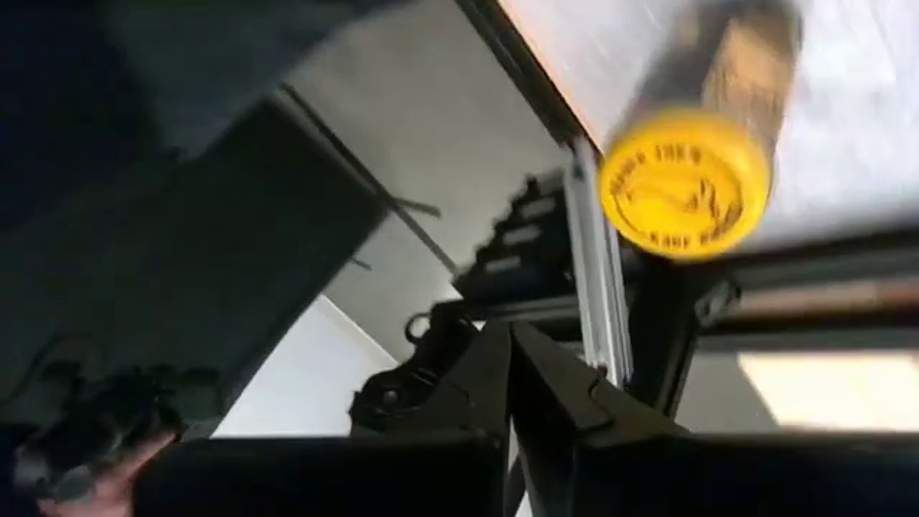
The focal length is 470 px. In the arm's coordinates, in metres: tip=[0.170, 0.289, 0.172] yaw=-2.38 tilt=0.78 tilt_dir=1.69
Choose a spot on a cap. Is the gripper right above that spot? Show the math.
Cap: pixel (684, 171)
Where the gripper would land: (619, 161)
Offset right in the image ≈ 0.019 m
Offset up in the image ≈ 0.004 m
Image right, in the arm's axes = (cos(yaw), sin(yaw)) = (cos(-2.38), sin(-2.38)) = (-0.724, -0.690)
Image up, in the arm's axes = (-sin(yaw), cos(yaw)) = (0.690, -0.724)
Move = offset right × image right + offset up × image up = 0.019 × (-0.724, -0.690) + 0.004 × (0.690, -0.724) = (-0.011, -0.016) m
Goal = tip + move = (0.170, 0.289) + (-0.011, -0.016) = (0.159, 0.273) m
Distance to move = √((-0.011)² + (-0.016)²) = 0.019 m
Lined up (within 0.02 m)? 0.019 < 0.02, so yes
